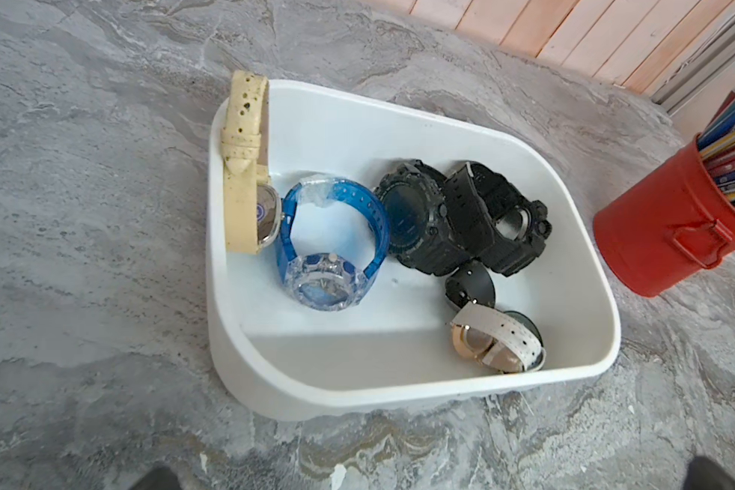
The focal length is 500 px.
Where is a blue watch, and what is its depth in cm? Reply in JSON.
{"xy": [322, 279], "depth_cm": 25.5}
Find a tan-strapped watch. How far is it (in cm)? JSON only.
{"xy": [252, 201], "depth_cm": 22.7}
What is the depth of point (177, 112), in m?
0.302
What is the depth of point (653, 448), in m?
0.363
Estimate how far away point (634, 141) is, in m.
0.628
